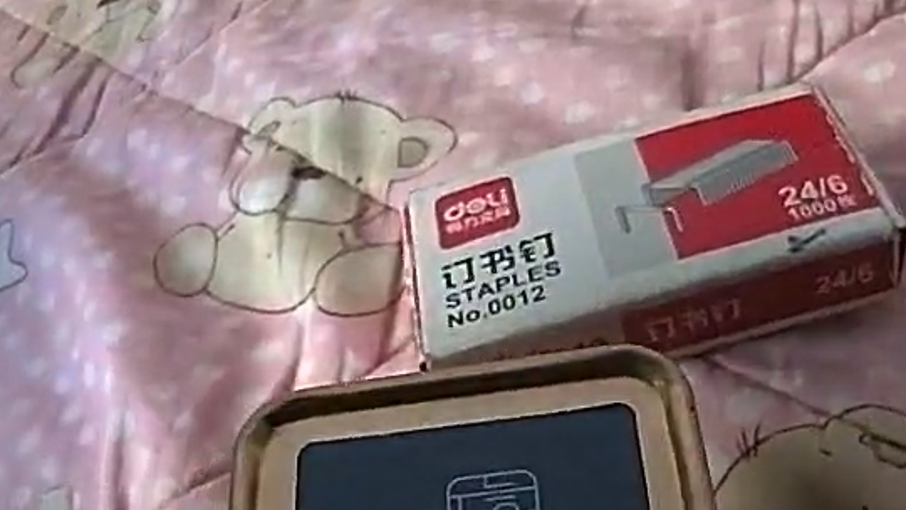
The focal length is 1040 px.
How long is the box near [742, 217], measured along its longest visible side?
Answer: Around 7.0 cm
